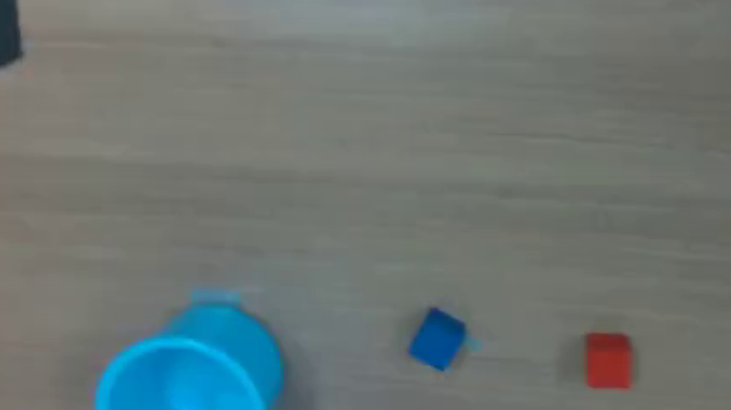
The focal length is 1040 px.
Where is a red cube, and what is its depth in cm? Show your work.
Pixel: (608, 352)
Edge pixels: (608, 333), (608, 388)
Apparent span = 388 − 333 = 55 px
Real span ≈ 3.3 cm
Depth = focal length × real span ÷ apparent span = 1040 × 3.3 ÷ 55 = 62.4 cm
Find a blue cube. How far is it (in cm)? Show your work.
Pixel: (441, 333)
Edge pixels: (427, 362), (450, 316)
Apparent span = √((450 − 427)² + (362 − 316)²) = 51 px
Real span ≈ 3.1 cm
Depth = focal length × real span ÷ apparent span = 1040 × 3.1 ÷ 51 = 63.2 cm
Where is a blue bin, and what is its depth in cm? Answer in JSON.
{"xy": [183, 398], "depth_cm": 67.2}
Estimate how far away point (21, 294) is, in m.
0.671
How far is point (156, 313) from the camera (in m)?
0.665
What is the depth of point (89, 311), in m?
0.669
